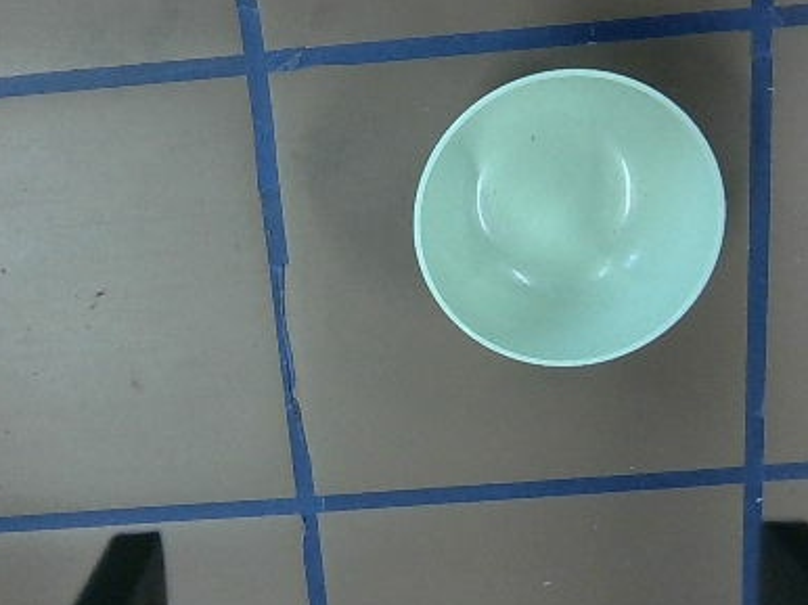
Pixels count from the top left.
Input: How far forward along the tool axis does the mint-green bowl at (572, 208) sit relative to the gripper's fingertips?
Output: 12.5 inches
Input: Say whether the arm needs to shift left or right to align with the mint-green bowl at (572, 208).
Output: Right
